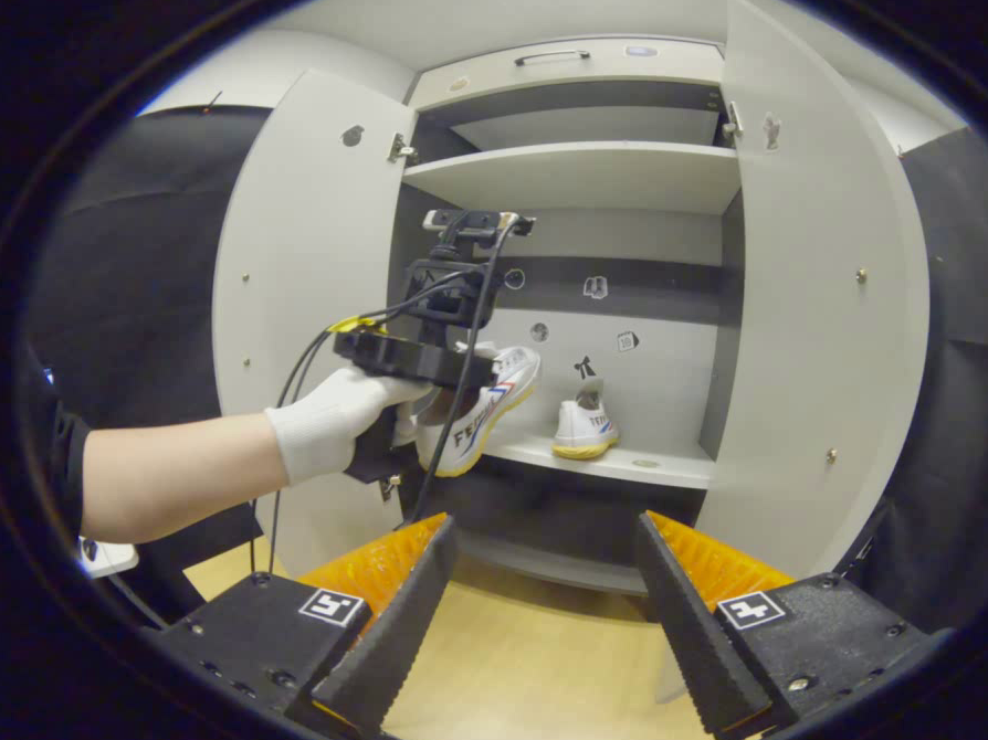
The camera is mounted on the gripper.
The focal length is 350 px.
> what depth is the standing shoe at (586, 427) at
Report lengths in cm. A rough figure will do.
That's 44 cm.
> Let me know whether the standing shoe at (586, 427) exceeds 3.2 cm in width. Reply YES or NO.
YES.
